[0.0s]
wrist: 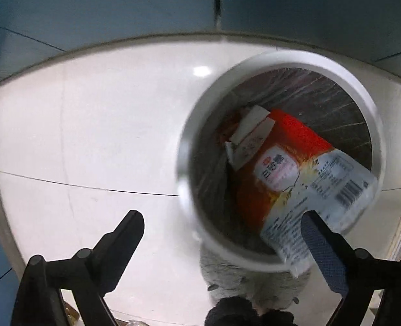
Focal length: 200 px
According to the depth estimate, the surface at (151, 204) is 31.6 centimeters from the camera.
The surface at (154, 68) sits 28.0 centimeters from the camera.
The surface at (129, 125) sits 29.7 centimeters from the camera.
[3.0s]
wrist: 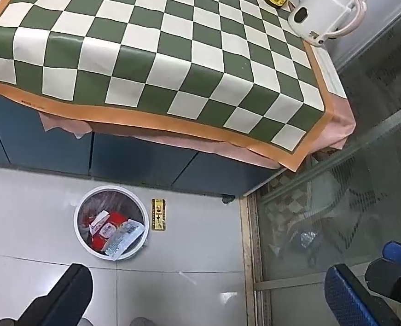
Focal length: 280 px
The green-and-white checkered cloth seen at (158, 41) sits 54.9 centimeters from the camera.
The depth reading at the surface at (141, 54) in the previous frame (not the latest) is 27.8 centimeters.
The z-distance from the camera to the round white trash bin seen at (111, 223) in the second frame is 94.7 centimeters.
